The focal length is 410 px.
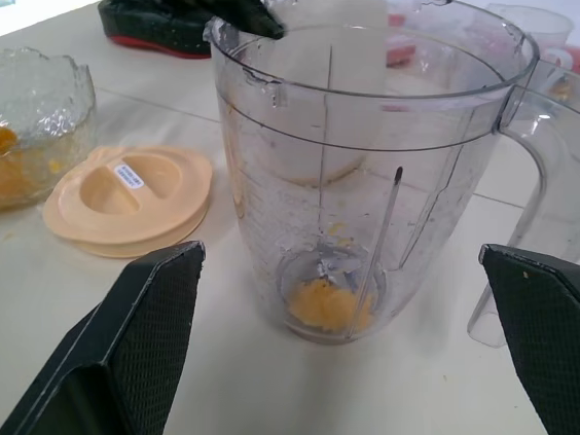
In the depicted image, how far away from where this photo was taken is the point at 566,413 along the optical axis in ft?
0.228

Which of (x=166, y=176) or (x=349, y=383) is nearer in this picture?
(x=349, y=383)

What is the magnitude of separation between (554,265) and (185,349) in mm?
77

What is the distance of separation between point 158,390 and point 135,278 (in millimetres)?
21

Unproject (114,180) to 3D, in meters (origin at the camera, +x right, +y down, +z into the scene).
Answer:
(-0.149, -0.032, 0.335)

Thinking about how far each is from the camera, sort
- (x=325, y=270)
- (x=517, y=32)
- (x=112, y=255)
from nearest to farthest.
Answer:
(x=517, y=32), (x=325, y=270), (x=112, y=255)

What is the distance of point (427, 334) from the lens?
0.250 m

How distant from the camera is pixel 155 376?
2.71 inches

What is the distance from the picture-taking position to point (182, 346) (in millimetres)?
84

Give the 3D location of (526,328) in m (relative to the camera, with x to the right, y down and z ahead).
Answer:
(0.049, 0.023, 0.082)

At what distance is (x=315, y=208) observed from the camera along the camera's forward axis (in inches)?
6.62

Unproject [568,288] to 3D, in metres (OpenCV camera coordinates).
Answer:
(0.050, 0.013, 0.071)

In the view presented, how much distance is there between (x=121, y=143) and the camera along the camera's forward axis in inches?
15.80

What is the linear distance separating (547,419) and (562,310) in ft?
0.072

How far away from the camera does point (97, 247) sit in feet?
0.960

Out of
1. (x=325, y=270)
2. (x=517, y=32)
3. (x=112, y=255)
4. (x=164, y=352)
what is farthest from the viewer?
(x=112, y=255)

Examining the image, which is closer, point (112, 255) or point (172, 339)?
point (172, 339)

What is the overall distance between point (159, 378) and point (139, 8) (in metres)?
0.623

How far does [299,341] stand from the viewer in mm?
246

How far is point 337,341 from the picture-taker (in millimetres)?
246

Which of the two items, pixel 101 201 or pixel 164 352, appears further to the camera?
pixel 101 201

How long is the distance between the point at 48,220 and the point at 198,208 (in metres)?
0.114

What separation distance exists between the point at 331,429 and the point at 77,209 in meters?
0.246
